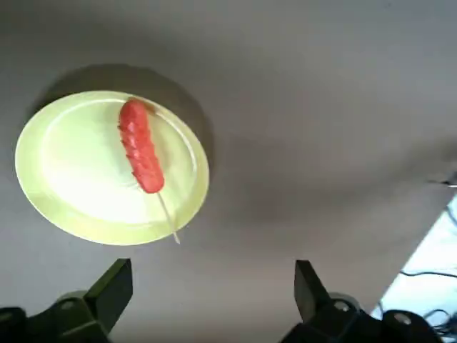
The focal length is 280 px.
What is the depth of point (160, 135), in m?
0.279
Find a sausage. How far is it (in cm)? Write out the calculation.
Location: (141, 146)
Edge pixels: (133, 175), (161, 168)
Size in the image = sqrt((161 - 133)^2 + (175 - 168)^2) = 29 px
Real size: about 2.8 cm
Distance from the camera = focal length * real size / size in the image = 280 * 2.8 / 29 = 27.0 cm
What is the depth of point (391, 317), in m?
0.091
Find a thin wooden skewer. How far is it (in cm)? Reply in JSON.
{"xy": [168, 217], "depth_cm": 33.3}
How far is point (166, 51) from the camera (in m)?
0.240
